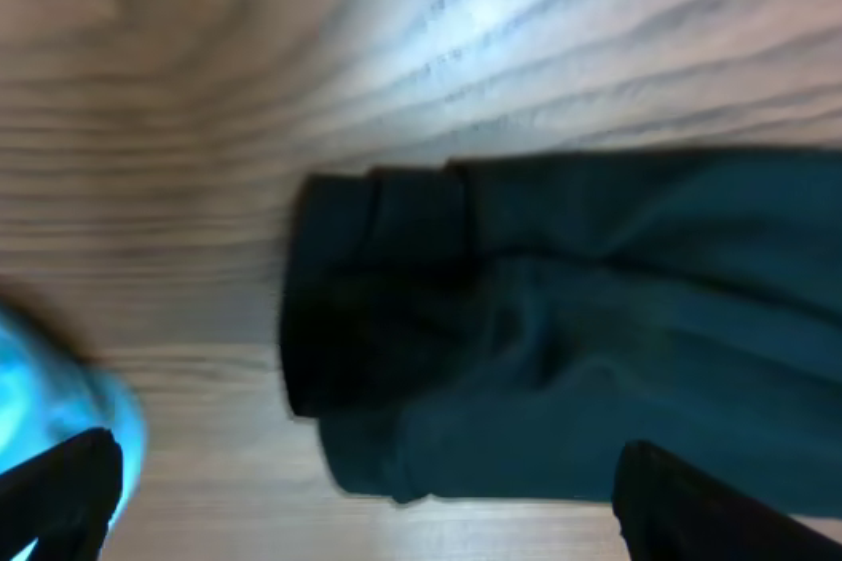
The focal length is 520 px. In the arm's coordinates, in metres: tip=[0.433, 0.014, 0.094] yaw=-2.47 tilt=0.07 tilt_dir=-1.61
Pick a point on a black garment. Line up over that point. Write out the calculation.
Black garment: at (555, 306)
Spot straight below the gripper: (356, 263)
Error right in the image ≈ 0.072 m
Error up in the image ≈ -0.014 m
Image right, in the arm's axes = (cos(yaw), sin(yaw)) = (cos(-2.47), sin(-2.47)) = (-0.783, -0.622)
Image up, in the arm's axes = (-sin(yaw), cos(yaw)) = (0.622, -0.783)
Move = error right * image right + error up * image up = 0.072 * (-0.783, -0.622) + (-0.014) * (0.622, -0.783) = (-0.065, -0.034) m
Goal = tip + move = (0.433, 0.014) + (-0.065, -0.034) = (0.368, -0.020) m
Distance to move = sqrt((-0.065)^2 + (-0.034)^2) = 0.073 m
Lined up before the move (within 0.02 m)? 0.073 >= 0.02, so no
